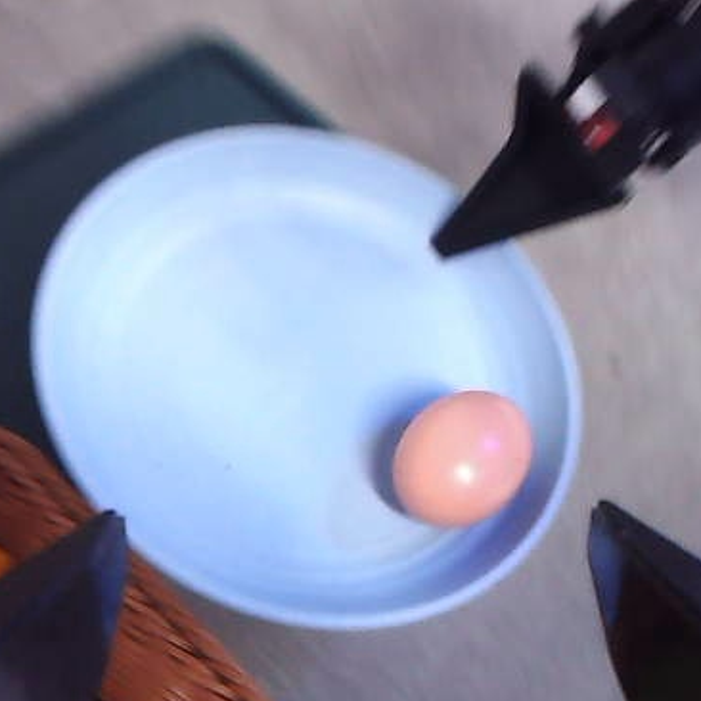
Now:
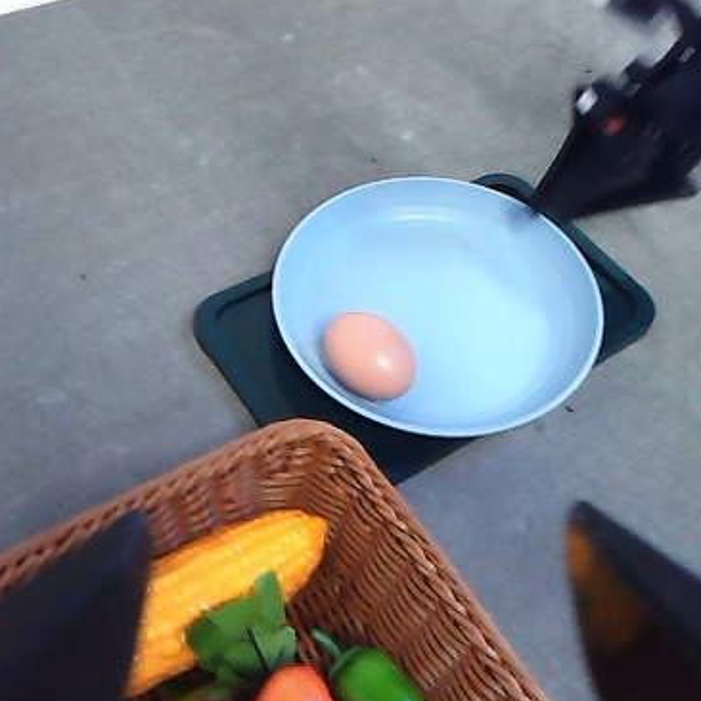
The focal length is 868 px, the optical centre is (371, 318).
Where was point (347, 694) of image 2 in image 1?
out of view
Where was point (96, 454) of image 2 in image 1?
out of view
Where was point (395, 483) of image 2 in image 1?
hidden
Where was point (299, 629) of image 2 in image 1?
out of view
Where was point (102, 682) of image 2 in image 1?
on the gripper
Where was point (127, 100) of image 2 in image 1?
out of view
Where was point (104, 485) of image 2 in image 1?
out of view
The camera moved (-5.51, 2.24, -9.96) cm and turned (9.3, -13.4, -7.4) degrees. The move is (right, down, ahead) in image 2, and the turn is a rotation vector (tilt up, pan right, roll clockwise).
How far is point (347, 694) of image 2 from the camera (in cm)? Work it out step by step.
Match in image 1: out of view, so can't triangulate
Estimated depth: about 37.1 cm
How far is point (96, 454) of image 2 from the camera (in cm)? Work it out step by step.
Match in image 1: out of view, so can't triangulate
Estimated depth: about 48.2 cm
